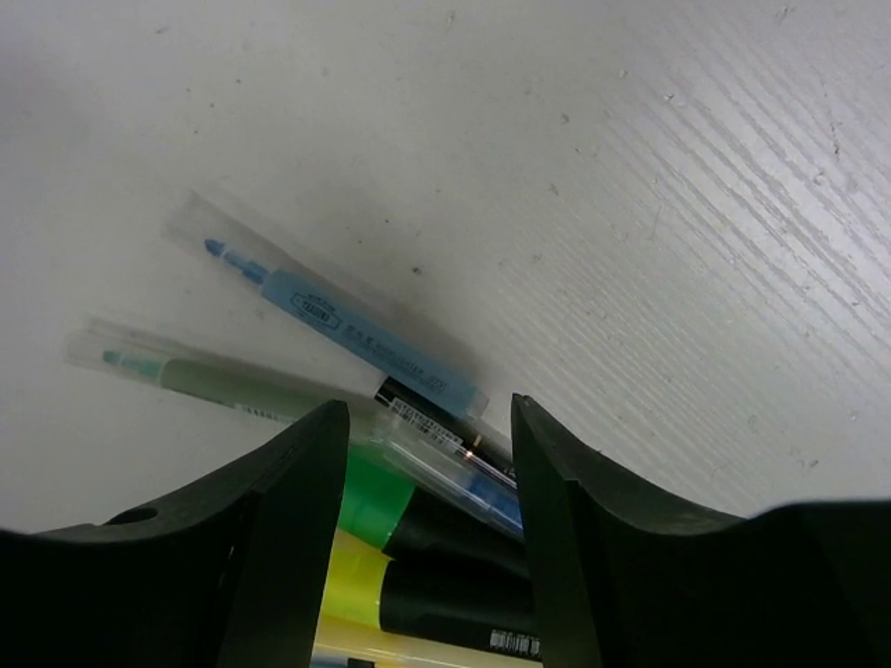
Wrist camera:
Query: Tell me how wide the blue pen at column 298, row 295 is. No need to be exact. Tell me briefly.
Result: To grasp the blue pen at column 298, row 295, the gripper must open about 1 cm.
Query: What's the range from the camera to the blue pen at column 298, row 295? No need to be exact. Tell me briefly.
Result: The z-distance from the camera to the blue pen at column 298, row 295 is 18 cm.
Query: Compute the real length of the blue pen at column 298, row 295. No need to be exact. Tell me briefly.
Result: The estimated length of the blue pen at column 298, row 295 is 11 cm.
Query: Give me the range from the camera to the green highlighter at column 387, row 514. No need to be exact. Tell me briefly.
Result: The distance from the camera to the green highlighter at column 387, row 514 is 18 cm.
